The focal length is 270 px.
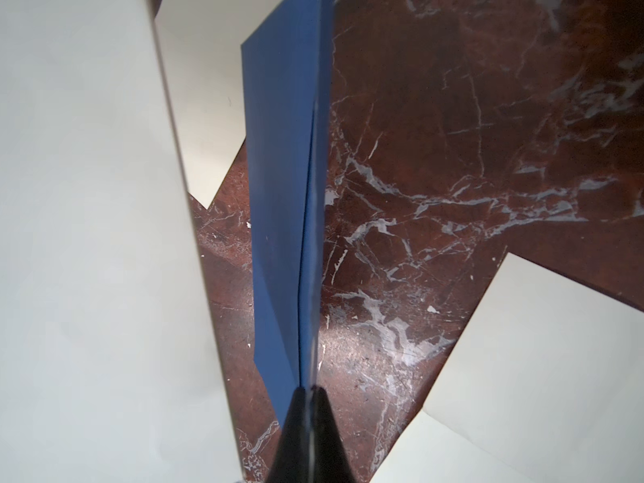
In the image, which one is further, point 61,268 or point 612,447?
point 612,447

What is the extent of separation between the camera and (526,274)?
7.72 inches

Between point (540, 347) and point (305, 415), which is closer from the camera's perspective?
point (305, 415)

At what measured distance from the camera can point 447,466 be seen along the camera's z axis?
22.3cm

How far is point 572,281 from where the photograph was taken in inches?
7.48

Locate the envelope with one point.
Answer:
[285,209]

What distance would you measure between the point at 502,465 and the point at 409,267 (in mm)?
153

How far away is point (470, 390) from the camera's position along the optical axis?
0.211m

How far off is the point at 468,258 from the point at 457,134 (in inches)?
3.30

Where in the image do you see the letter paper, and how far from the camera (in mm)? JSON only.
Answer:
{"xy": [54, 250], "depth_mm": 59}

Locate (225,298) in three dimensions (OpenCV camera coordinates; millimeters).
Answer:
(-100, 54, 274)

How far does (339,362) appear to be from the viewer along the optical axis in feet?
0.806

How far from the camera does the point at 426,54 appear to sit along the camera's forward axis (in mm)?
199

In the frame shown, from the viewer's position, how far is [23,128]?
50mm

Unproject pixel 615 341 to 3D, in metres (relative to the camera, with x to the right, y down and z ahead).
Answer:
(0.188, 0.060, 0.186)

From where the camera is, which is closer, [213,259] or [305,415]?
[305,415]

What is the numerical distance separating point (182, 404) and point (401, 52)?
23.8 centimetres

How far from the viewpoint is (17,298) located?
5.8 cm

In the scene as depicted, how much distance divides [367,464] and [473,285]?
0.179 m
